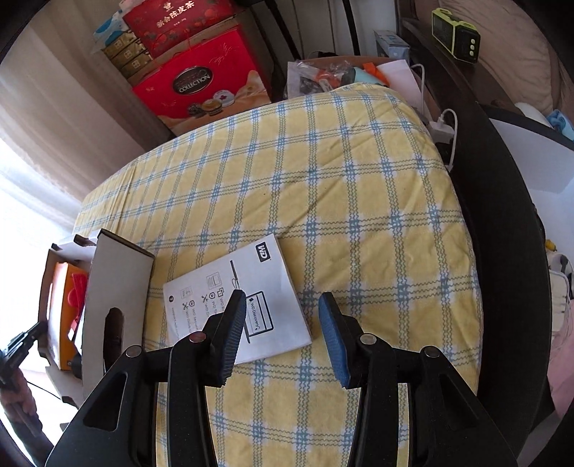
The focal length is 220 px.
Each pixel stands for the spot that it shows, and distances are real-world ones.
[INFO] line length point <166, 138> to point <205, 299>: 0.727 m
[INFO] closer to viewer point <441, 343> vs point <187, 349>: point <187, 349>
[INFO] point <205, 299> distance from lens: 0.150 m
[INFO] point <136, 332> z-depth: 0.149 m
